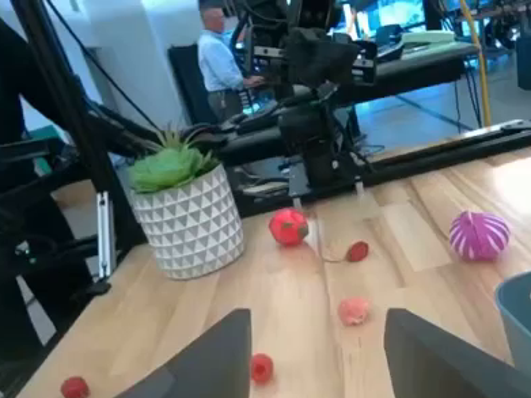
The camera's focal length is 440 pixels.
After exchanging the two side halves of this picture, would the left half contain the red cherry at (x=74, y=389)?
no

To drag the red cherry at (x=74, y=389) away from the pink wrinkled fruit at (x=355, y=306), should I pull it leftward in the picture?
yes

